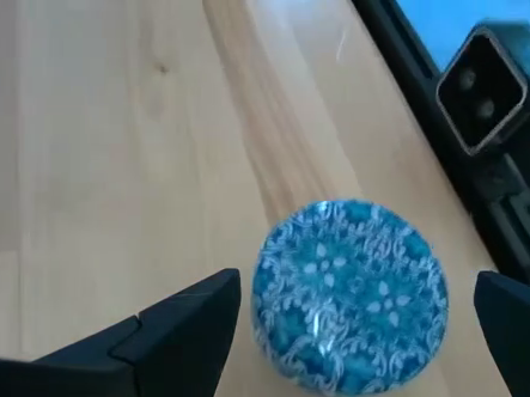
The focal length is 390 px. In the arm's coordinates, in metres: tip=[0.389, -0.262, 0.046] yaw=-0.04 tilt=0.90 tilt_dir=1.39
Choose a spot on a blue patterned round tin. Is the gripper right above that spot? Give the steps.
Blue patterned round tin: pixel (351, 293)
Going straight down, the gripper lands at: (354, 289)
Gap right in the picture ≈ -0.001 m
Gap up in the picture ≈ -0.001 m
Picture right, in the arm's axes = (cos(yaw), sin(yaw)) = (cos(-0.04), sin(-0.04)) = (0.999, -0.040)
Picture up, in the arm's axes = (-sin(yaw), cos(yaw)) = (0.040, 0.999)
Move = gap right * picture right + gap up * picture up = -0.001 * (0.999, -0.040) + (-0.001) * (0.040, 0.999) = (-0.001, -0.001) m
Target = tip + move = (0.389, -0.262) + (-0.001, -0.001) = (0.388, -0.263) m
Distance to move = sqrt((-0.001)^2 + (-0.001)^2) = 0.001 m
Lined up (within 0.02 m)? 0.001 < 0.02, so yes
